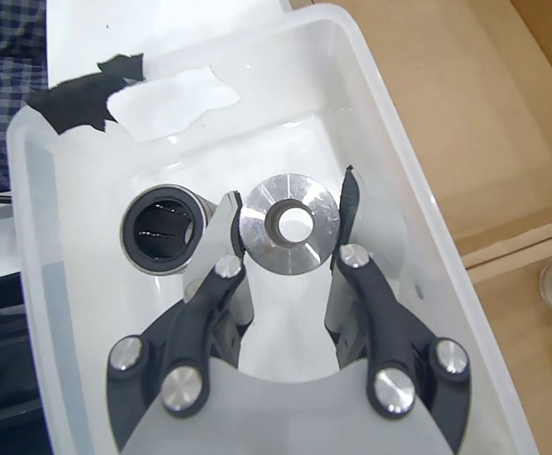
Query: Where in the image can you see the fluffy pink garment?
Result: Not in the image.
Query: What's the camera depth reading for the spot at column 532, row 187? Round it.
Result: About 20 cm.
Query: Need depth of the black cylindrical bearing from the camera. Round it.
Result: About 19 cm.
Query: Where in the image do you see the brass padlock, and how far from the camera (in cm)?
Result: Not found.
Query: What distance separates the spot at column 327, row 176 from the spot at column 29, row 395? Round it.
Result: About 66 cm.
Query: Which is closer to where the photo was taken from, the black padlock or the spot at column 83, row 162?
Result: Not in view.
